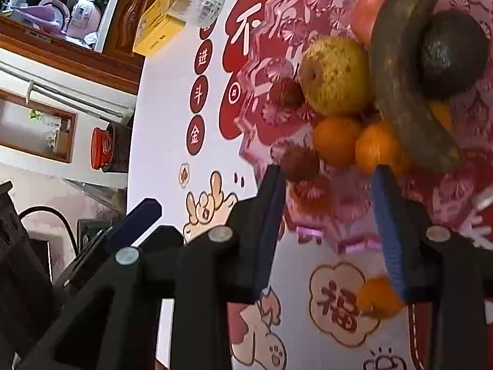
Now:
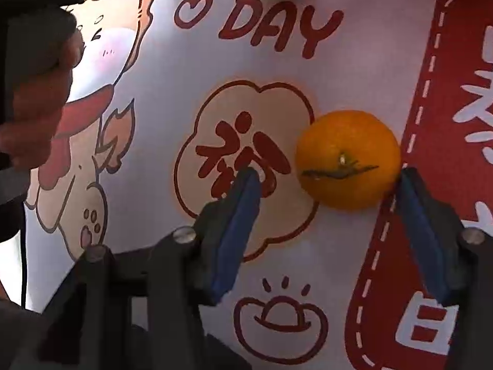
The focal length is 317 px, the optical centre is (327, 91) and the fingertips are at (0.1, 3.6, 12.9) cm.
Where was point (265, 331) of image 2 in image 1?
out of view
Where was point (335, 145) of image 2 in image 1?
[378, 292]
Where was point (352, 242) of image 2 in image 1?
[401, 325]
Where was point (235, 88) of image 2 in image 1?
[321, 269]
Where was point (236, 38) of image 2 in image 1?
[308, 242]
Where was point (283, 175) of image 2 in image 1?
[360, 306]
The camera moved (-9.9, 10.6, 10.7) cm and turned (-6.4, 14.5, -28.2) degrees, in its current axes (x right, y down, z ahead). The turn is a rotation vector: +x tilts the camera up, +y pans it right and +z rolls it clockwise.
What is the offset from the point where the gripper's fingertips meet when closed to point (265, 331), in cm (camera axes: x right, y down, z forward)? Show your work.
Same point in image 1: out of view, so can't triangulate
Depth by eye ~ 11.4 cm
Right of the camera ~ -2.9 cm
Down from the camera ~ 11.2 cm
From the fingertips = (right, down, depth) - fingertips = (-2.9, 11.2, 11.4) - (0.1, 3.6, 12.9) = (-3.0, 7.6, -1.5) cm
If I closed now, would that point be between the fingertips? no
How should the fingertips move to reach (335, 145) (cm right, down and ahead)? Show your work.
Same point in image 1: (378, 292)
Lens distortion: too large to triangulate
Depth by eye ~ 10.8 cm
Right of the camera = (x - centre x) * depth / focal length = (335 - 327) * 10.8 / 317 = 0.3 cm
Down from the camera = (y - centre y) * depth / focal length = (145 - 91) * 10.8 / 317 = 1.8 cm
From the fingertips = (right, down, depth) - fingertips = (0.3, 1.8, 10.8) - (0.1, 3.6, 12.9) = (0.2, -1.8, -2.1) cm
If I closed now, would that point be between the fingertips? no
